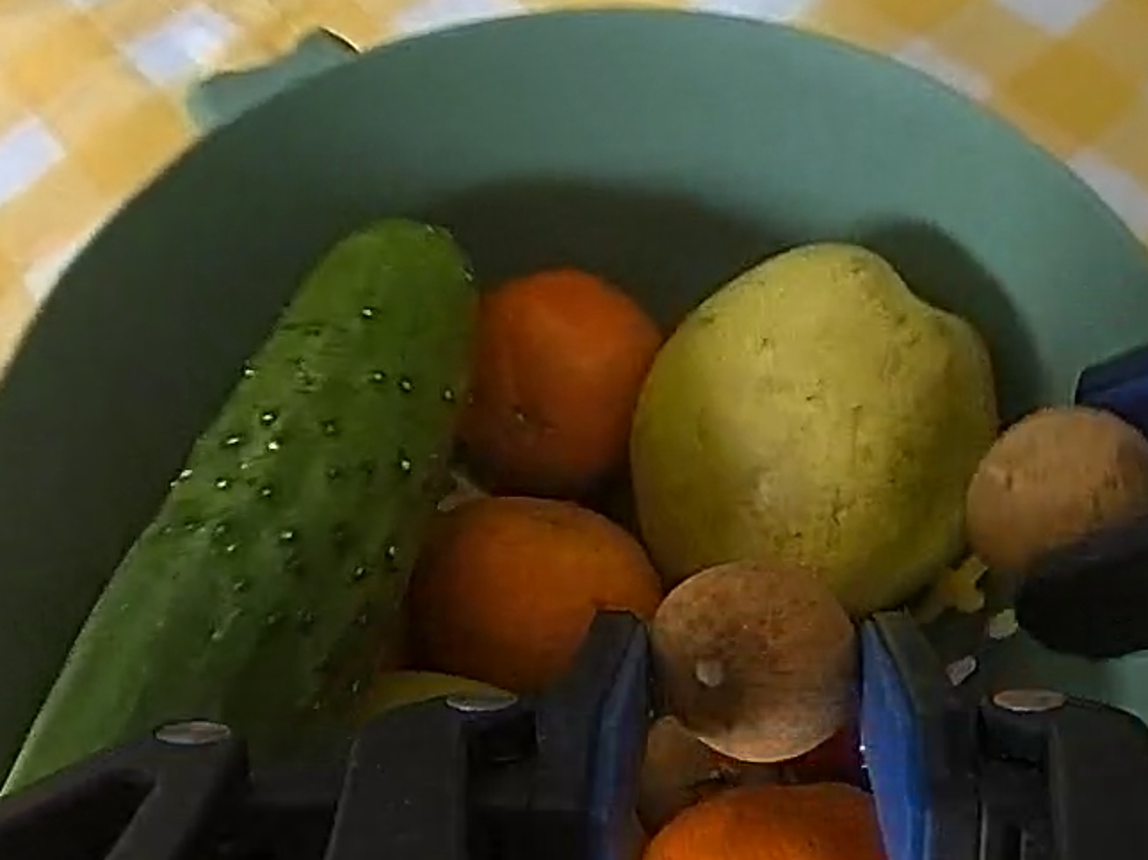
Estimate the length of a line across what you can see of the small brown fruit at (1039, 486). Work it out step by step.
Real size ≈ 2.6 cm
Edges: (964, 521), (1144, 438)
Size in pixels = √((1144 - 964)² + (521 - 438)²) = 198 px
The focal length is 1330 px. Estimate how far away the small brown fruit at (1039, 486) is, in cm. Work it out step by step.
Distance = focal length × real size / size in pixels = 1330 × 2.6 / 198 = 17.5 cm
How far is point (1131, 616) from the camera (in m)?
0.152
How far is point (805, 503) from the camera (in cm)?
21.5
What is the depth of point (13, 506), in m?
0.185
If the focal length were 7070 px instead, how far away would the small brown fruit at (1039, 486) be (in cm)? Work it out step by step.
Distance = focal length × real size / size in pixels = 7070 × 2.6 / 198 = 92.8 cm
